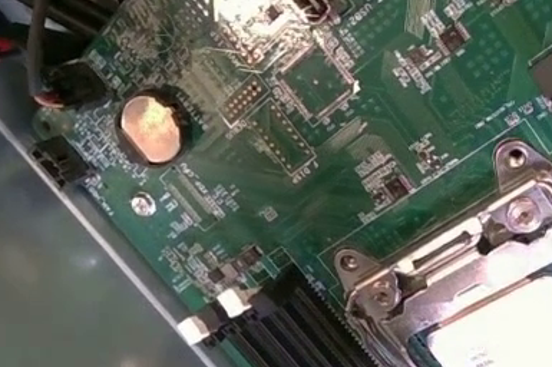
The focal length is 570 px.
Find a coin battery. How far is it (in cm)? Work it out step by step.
Location: (152, 126)
Opposite edges: (130, 99), (175, 155)
Size in pixels = sqrt((175 - 130)^2 + (155 - 99)^2) = 72 px
True size: about 2.0 cm
Distance = focal length * true size / size in pixels = 570 * 2.0 / 72 = 15.8 cm
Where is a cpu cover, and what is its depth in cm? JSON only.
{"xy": [458, 258], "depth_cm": 15.0}
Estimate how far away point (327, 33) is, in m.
0.141
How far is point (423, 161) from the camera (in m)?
0.148
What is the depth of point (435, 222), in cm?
15.4
